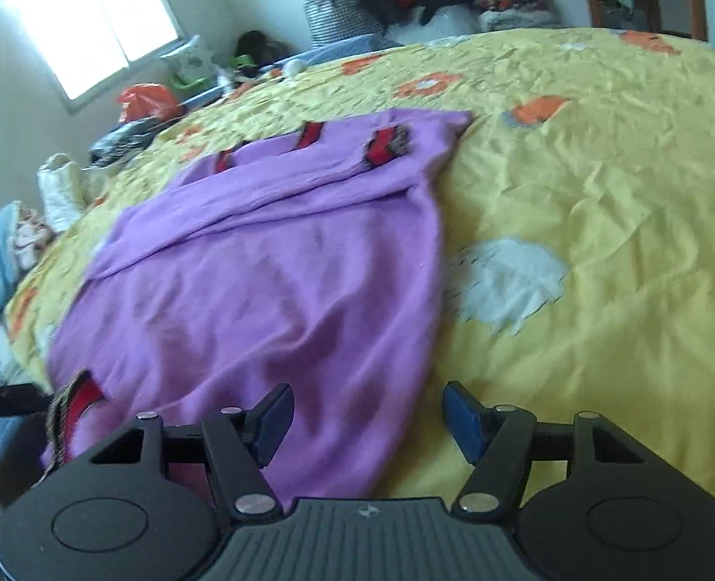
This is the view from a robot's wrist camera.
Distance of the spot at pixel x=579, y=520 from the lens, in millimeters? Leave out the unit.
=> 45
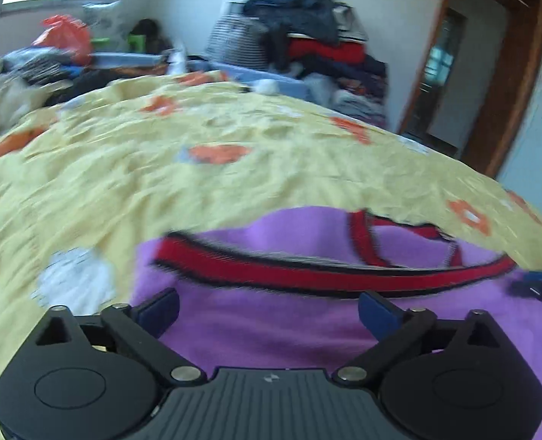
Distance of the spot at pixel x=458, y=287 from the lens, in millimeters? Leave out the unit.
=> 242
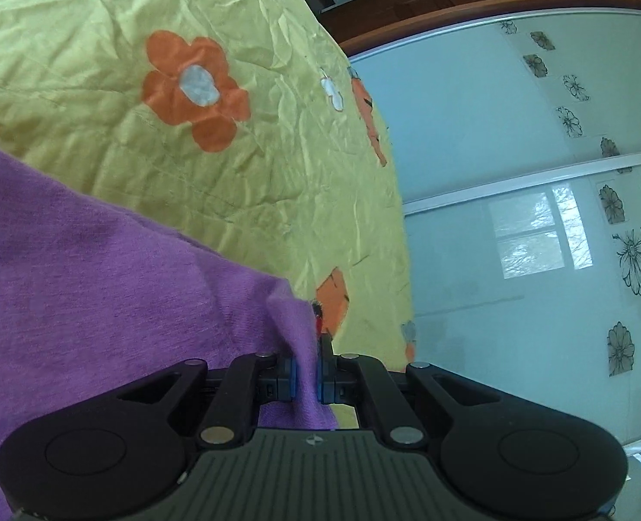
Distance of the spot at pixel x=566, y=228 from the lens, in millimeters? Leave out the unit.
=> 647
